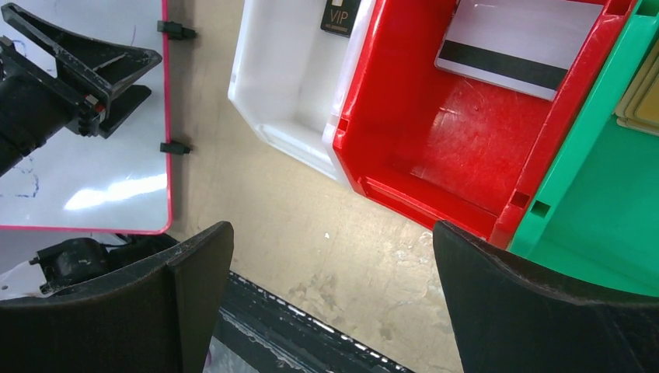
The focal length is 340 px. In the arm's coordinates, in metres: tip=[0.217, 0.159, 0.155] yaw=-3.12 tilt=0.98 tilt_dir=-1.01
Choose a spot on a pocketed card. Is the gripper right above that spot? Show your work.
Pocketed card: at (514, 40)
Spot straight below the gripper: (426, 202)
Offset right in the image ≈ 0.046 m
Offset up in the image ≈ 0.105 m
Image right, in the arm's axes = (cos(yaw), sin(yaw)) = (cos(-3.12), sin(-3.12)) = (-1.000, -0.022)
Image up, in the arm's axes = (-sin(yaw), cos(yaw)) = (0.022, -1.000)
Move = offset right * image right + offset up * image up = 0.046 * (-1.000, -0.022) + 0.105 * (0.022, -1.000) = (-0.044, -0.106) m
Goal = tip + move = (0.217, 0.159) + (-0.044, -0.106) = (0.173, 0.053) m
Length of the move = sqrt((-0.044)^2 + (-0.106)^2) = 0.115 m
Lined up (within 0.02 m)? 0.115 >= 0.02, so no
